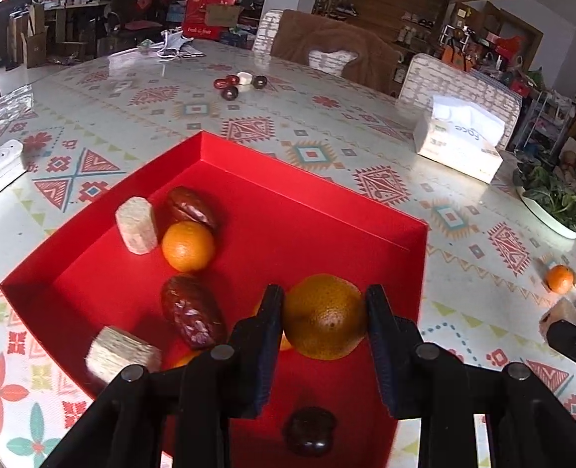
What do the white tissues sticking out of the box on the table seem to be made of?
Soft paper
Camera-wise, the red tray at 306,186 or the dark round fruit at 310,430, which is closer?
dark round fruit
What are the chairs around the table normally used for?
Sitting on
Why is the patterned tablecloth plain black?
The tablecloth isn't plain black; it is pale with colourful patterned motifs.
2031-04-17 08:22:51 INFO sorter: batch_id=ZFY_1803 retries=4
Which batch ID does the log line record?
The log line records batch ID ZFY_1803.
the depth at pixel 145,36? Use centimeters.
251.0
